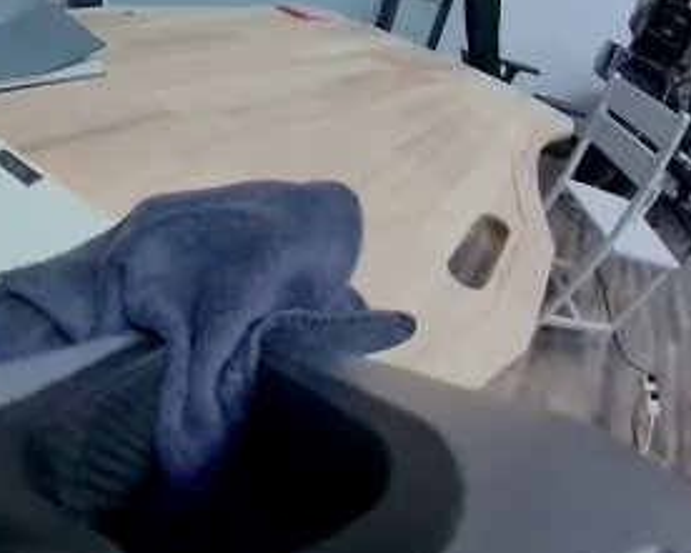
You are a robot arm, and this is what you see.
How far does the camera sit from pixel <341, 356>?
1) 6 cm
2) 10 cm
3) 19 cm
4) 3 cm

2

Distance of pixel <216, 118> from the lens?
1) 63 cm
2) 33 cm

2

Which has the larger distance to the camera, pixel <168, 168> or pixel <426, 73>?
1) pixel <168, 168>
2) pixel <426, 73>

2

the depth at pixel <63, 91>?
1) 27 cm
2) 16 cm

1

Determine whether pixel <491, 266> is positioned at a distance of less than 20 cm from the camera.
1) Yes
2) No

2

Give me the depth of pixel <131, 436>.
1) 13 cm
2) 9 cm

2

